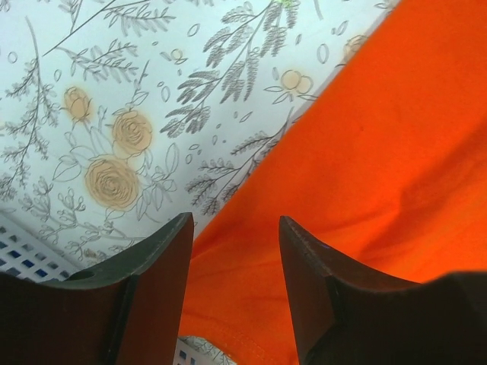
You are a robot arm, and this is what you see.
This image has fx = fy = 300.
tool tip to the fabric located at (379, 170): 93 millimeters.
